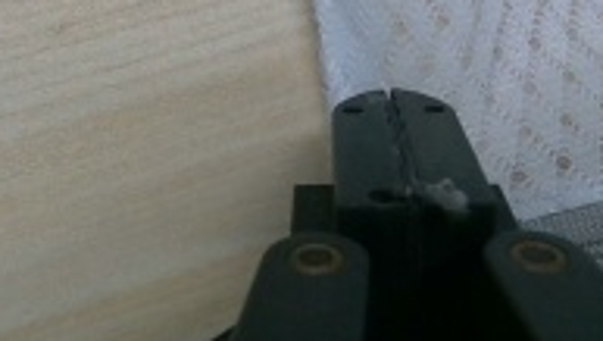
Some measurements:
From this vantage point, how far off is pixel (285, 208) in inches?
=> 4.6
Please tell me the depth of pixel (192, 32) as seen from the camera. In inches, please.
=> 4.4
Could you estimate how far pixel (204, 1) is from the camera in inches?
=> 4.4
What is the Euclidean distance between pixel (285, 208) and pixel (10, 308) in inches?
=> 1.8
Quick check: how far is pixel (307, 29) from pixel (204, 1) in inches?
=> 0.7
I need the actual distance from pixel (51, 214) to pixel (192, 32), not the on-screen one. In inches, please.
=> 1.4
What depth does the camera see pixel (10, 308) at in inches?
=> 4.4
